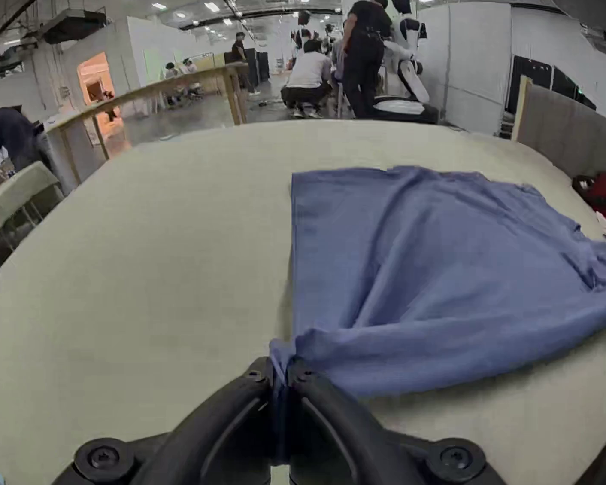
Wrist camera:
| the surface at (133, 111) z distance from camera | 483 centimeters |
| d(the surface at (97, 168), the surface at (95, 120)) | 52 centimeters |
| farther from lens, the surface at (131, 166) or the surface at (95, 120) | The surface at (95, 120) |
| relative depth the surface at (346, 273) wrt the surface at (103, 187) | -31 centimeters |
